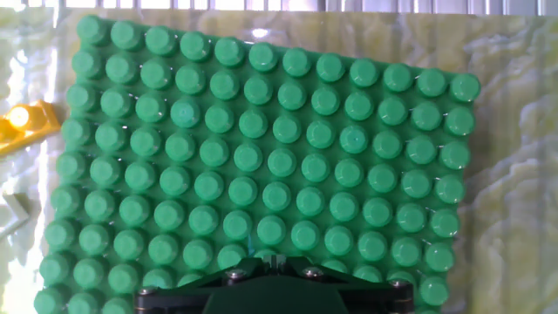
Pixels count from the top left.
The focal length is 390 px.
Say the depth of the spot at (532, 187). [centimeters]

43.2

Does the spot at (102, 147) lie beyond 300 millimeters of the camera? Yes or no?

yes

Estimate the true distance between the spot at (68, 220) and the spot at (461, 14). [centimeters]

45.4

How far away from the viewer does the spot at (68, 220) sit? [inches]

14.4

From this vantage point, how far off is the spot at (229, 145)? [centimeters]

37.2

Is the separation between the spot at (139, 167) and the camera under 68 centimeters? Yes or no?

yes

